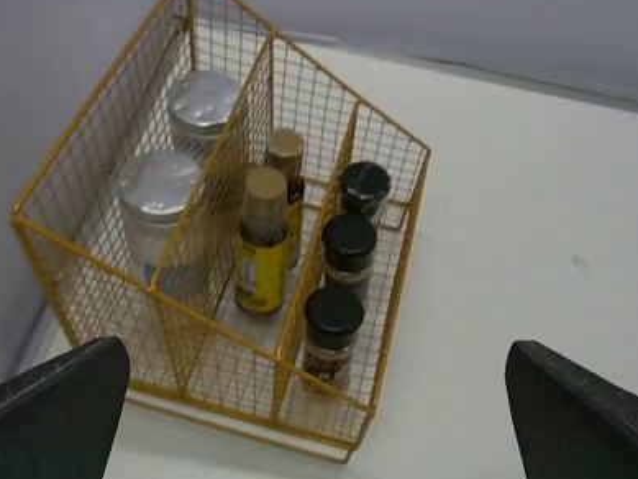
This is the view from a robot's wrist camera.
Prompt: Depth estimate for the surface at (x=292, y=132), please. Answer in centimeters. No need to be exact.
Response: 46 centimeters.

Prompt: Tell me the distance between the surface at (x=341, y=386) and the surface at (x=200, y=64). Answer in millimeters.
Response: 458 millimeters.

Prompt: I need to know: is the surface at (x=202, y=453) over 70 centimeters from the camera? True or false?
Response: False.

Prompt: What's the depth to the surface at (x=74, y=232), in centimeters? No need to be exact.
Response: 65 centimeters.

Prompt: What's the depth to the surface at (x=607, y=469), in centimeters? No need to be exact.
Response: 9 centimeters.

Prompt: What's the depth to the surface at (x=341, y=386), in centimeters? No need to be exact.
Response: 50 centimeters.

